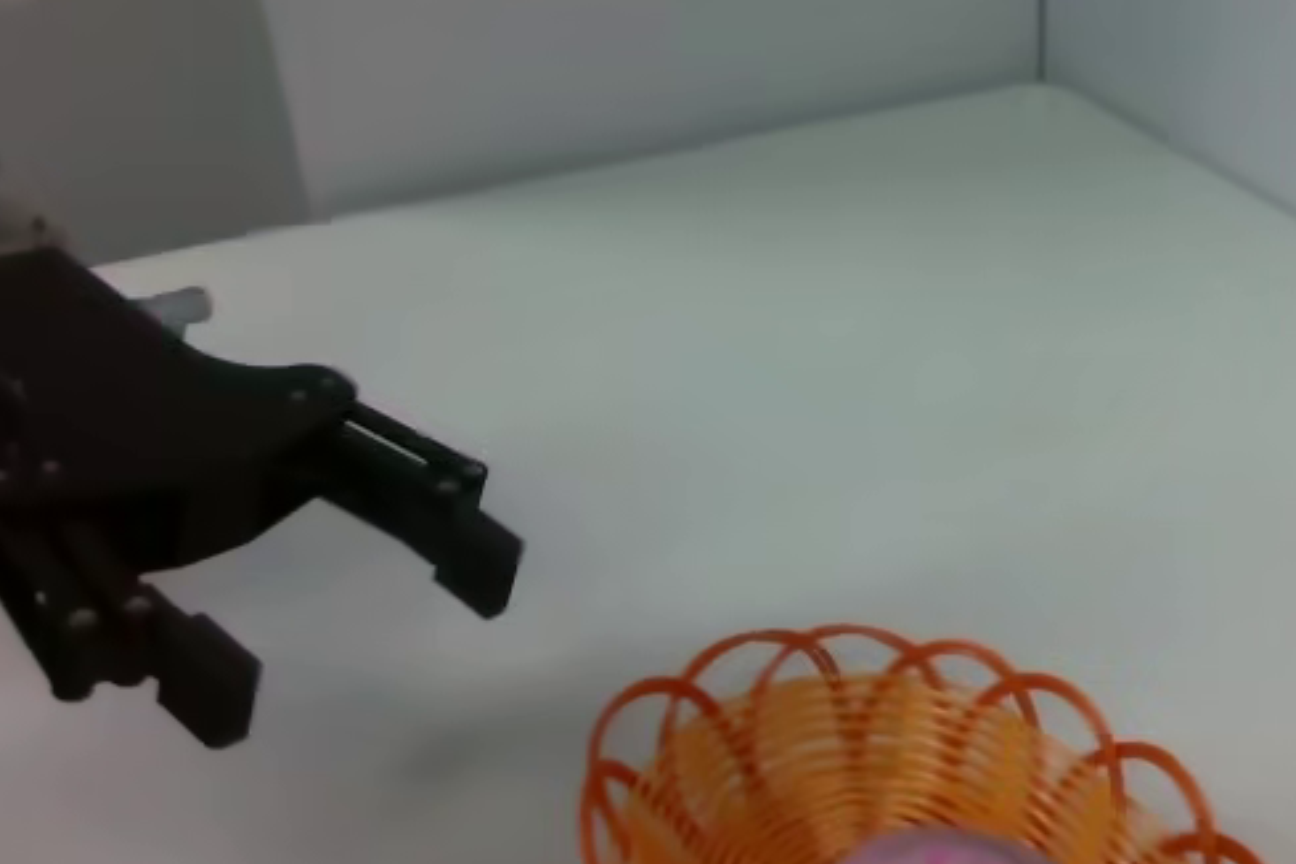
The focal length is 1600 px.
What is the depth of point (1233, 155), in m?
0.736
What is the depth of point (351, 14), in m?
0.742
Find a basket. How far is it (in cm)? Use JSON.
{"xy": [764, 759], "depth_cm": 39.3}
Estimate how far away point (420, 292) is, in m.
0.685
